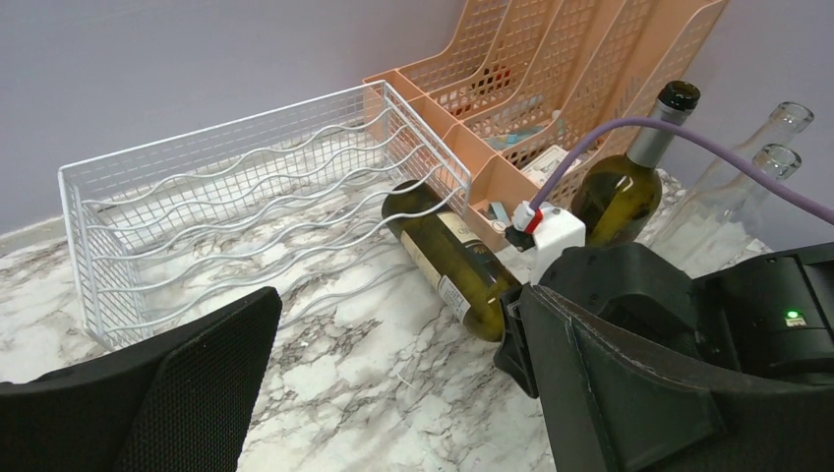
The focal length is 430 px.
> If I crop the image to keep only what lies right of the gripper, will the bottle at (467, 275) still be in the crop?
Yes
> Which direction, right or left, do you sweep the bottle at (467, 275) to get it farther from the gripper, as the camera sees it?
Right
